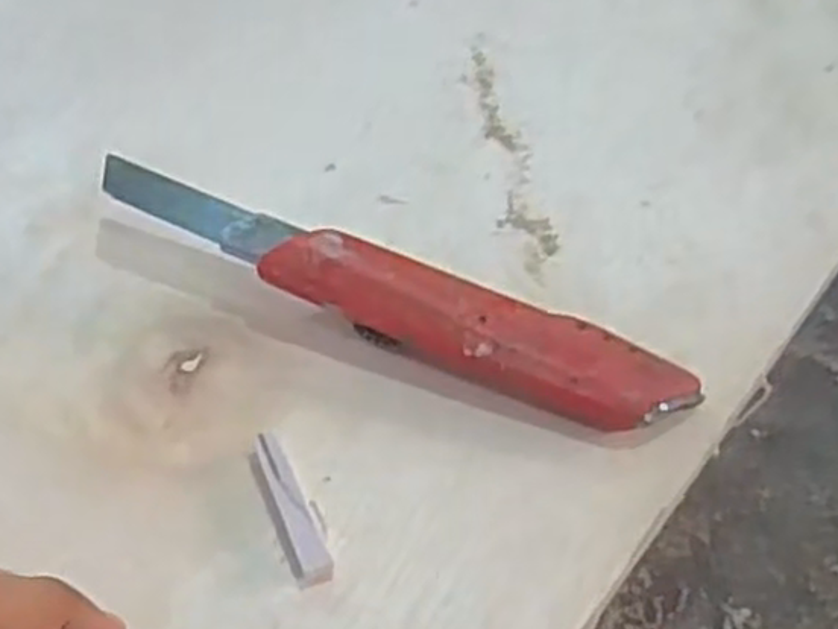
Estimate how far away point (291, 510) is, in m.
0.301
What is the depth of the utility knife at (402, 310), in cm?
33.4
